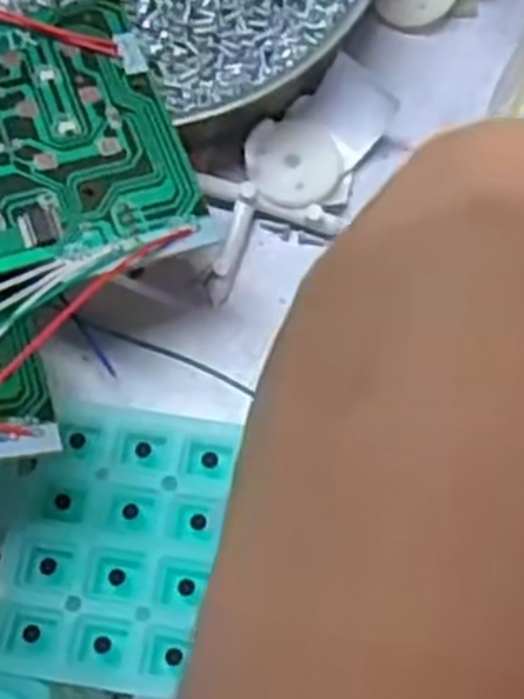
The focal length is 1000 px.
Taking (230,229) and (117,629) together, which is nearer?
(117,629)

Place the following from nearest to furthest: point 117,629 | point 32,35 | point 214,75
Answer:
point 117,629 < point 32,35 < point 214,75

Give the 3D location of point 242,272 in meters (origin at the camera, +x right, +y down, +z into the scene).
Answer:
(-0.005, -0.019, 0.244)

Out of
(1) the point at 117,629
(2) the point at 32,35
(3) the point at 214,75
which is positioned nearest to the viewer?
(1) the point at 117,629

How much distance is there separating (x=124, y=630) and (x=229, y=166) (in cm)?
11.5

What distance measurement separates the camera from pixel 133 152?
0.724ft

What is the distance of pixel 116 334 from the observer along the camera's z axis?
0.782 feet

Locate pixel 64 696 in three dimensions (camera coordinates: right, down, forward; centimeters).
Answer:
(-4.0, 7.0, 20.3)

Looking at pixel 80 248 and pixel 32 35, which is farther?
pixel 32 35

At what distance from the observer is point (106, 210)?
0.702 ft

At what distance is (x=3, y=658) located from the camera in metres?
0.20

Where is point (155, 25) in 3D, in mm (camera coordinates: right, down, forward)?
(-28, -85, 259)

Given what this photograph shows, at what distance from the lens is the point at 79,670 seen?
20.4 centimetres

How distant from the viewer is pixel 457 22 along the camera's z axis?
0.26 m

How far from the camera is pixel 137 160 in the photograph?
0.722 feet

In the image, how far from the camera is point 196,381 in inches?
9.31

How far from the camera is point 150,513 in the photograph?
0.718 feet

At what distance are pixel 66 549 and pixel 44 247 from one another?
65 mm

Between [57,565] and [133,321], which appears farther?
[133,321]

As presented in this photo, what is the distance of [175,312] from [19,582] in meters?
0.07

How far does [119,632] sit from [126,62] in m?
0.13

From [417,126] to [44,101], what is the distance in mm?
94
